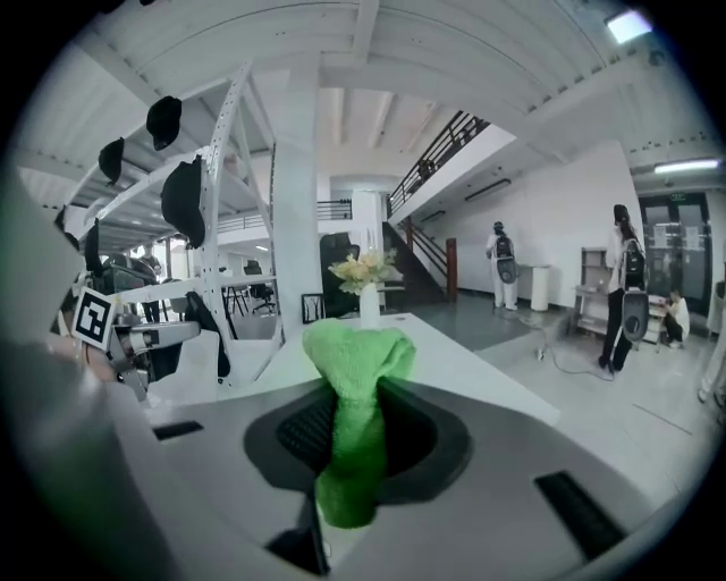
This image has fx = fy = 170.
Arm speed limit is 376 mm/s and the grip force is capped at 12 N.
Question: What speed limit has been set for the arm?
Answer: 376 mm/s

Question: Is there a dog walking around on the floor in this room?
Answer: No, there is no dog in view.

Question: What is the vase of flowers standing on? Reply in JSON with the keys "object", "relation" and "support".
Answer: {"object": "vase of flowers", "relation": "on", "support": "white table"}

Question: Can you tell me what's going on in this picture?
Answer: A fisheye view shows a gripper with a green cloth in front of a white table with flowers, in a bright indoor space with a rack of black caps, a staircase and several people wearing backpacks or crouching.

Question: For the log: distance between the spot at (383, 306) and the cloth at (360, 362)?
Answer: 9.8ft

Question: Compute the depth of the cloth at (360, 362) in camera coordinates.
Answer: 0.3ft

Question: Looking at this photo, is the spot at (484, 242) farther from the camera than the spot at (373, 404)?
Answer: Yes

